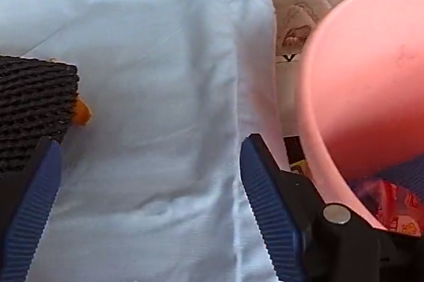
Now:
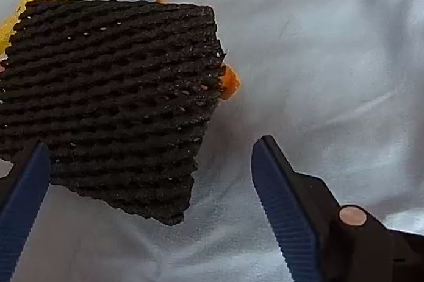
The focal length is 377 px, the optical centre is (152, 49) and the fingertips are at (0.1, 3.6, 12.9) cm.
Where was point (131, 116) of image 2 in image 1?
[20, 126]
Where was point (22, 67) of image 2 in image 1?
out of view
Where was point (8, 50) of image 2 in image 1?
out of view
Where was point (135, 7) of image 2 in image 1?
[29, 62]
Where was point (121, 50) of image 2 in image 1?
[18, 87]
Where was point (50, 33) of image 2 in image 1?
out of view
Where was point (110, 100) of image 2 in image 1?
[9, 116]
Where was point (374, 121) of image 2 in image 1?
[177, 142]
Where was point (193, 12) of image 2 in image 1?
[63, 67]
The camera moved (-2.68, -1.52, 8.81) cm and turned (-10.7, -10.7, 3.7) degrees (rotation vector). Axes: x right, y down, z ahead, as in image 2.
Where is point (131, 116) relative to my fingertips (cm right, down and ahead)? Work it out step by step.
Same point in image 1: (20, 126)
Lens distortion: too large to triangulate
Estimated depth ≈ 12.7 cm
Right of the camera = (x - centre x) × depth / focal length = (131 - 152) × 12.7 / 377 = -0.7 cm
Down from the camera = (y - centre y) × depth / focal length = (116 - 49) × 12.7 / 377 = 2.3 cm
From the fingertips = (right, down, depth) - fingertips = (-0.7, 2.3, 12.7) - (0.1, 3.6, 12.9) = (-0.8, -1.3, -0.2) cm
Between the fingers? maybe
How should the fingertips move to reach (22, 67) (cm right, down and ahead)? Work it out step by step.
Same point in image 1: out of view, so can't triangulate
Estimated depth ≈ 15.3 cm
Right of the camera ≈ -5.5 cm
Down from the camera ≈ 0.8 cm
From the fingertips = (right, down, depth) - fingertips = (-5.5, 0.8, 15.3) - (0.1, 3.6, 12.9) = (-5.6, -2.8, 2.4) cm
Between the fingers? no
